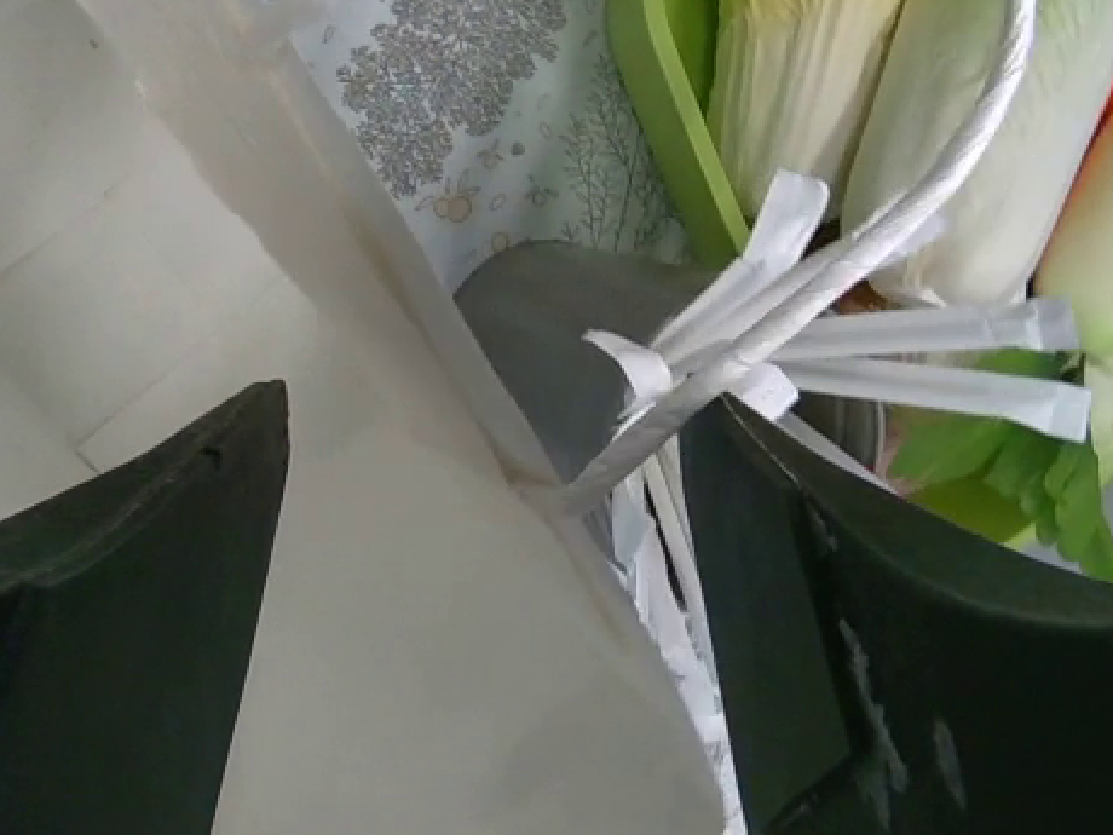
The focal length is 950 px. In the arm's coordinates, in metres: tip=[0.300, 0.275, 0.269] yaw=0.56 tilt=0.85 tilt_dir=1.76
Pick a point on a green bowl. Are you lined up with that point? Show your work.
Green bowl: at (661, 10)
Going straight down, the gripper lands at: (253, 277)
Gap right in the image ≈ 0.137 m
Gap up in the image ≈ 0.100 m
Image right, in the arm's axes = (cos(yaw), sin(yaw)) = (cos(0.56), sin(0.56)) = (0.847, 0.531)
Image up, in the arm's axes = (-sin(yaw), cos(yaw)) = (-0.531, 0.847)
Move = gap right · image right + gap up · image up = 0.137 · (0.847, 0.531) + 0.100 · (-0.531, 0.847) = (0.063, 0.157) m
Goal = tip + move = (0.300, 0.275) + (0.063, 0.157) = (0.363, 0.432) m
Distance to move = √(0.063² + 0.157²) = 0.169 m
Lined up (within 0.02 m)? 0.169 ≥ 0.02, so no
